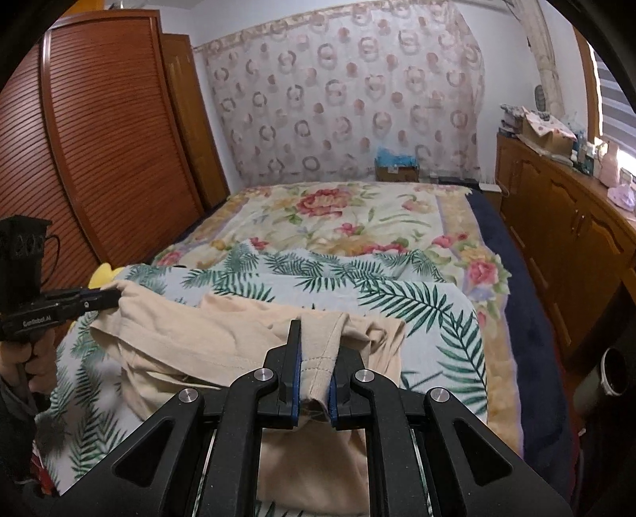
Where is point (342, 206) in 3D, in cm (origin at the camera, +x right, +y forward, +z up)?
(13.9, 109.5, 26.0)

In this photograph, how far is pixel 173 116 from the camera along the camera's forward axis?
1002 mm

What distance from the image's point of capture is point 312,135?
1801 millimetres

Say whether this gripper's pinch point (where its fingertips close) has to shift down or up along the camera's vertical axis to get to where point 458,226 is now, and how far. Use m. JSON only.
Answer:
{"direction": "up", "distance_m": 0.182}

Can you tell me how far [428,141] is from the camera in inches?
60.73

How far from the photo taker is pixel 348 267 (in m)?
0.705

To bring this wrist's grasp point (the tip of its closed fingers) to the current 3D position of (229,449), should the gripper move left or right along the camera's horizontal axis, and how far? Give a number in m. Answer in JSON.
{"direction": "left", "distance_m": 0.022}

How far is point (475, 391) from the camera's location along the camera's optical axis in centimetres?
15.4

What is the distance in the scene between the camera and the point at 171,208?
43.90 inches

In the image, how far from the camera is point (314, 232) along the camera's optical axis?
3.043 ft

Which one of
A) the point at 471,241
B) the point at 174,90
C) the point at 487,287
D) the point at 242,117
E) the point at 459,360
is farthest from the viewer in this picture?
the point at 242,117

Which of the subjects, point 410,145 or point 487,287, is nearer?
point 487,287

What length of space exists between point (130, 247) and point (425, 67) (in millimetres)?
2137

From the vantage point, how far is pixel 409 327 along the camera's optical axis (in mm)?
225

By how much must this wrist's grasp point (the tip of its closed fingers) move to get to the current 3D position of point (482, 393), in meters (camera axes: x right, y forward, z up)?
(0.145, 0.020, -0.075)

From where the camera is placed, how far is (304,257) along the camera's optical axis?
0.766 metres

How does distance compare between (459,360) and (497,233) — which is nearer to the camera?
(459,360)

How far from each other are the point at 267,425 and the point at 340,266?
64.1cm

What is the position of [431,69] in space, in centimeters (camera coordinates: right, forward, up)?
(86.4, 118.0, 139.6)

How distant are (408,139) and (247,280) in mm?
1797

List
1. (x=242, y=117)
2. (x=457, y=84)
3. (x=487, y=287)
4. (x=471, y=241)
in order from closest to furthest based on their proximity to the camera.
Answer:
(x=487, y=287), (x=471, y=241), (x=457, y=84), (x=242, y=117)

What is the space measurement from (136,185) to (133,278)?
0.758 meters

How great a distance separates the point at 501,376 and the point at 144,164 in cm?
150.2

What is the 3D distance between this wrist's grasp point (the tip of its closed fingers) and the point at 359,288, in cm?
16.1

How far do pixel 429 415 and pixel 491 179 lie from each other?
219.3 centimetres

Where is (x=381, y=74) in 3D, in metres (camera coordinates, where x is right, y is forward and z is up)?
(0.516, 1.348, 1.394)

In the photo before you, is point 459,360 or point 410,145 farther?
point 410,145
